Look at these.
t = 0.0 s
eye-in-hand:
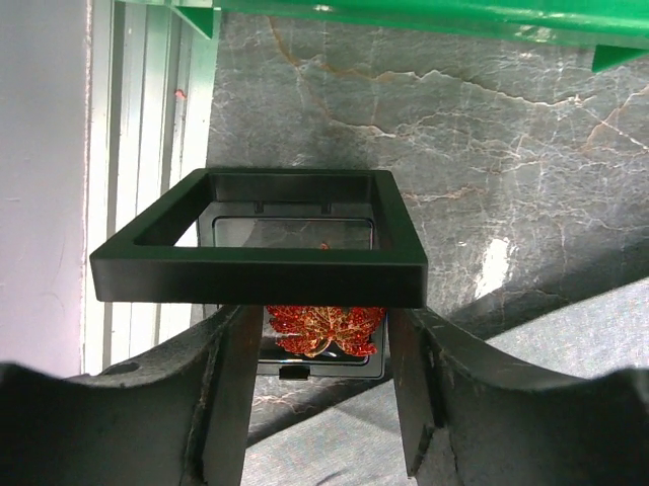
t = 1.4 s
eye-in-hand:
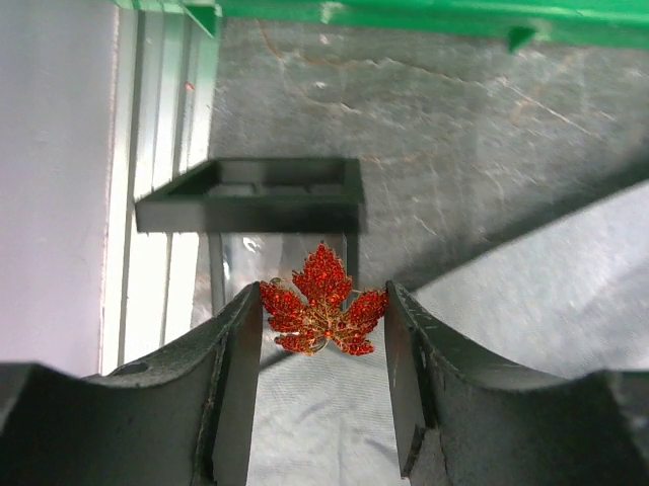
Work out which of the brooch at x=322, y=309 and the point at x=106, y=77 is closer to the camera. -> The brooch at x=322, y=309 is closest.
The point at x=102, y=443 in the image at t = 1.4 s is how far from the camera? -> Estimated at 1.9 inches.
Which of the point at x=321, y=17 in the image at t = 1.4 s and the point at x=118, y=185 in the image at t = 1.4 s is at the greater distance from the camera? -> That's the point at x=118, y=185 in the image at t = 1.4 s.
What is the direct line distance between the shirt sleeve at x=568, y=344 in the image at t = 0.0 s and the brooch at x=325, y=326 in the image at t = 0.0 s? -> It comes to 3.6 inches.
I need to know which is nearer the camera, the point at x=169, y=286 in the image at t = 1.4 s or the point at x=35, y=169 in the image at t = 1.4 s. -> The point at x=35, y=169 in the image at t = 1.4 s is closest.
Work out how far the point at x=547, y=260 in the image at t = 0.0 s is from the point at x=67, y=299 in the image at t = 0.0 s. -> 8.6 inches
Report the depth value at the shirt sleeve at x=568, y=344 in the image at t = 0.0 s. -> It's roughly 5.8 inches from the lens.
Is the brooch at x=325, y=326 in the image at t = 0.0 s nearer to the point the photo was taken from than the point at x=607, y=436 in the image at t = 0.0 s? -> Nope.
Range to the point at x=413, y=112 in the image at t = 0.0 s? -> Depth: 5.6 inches.
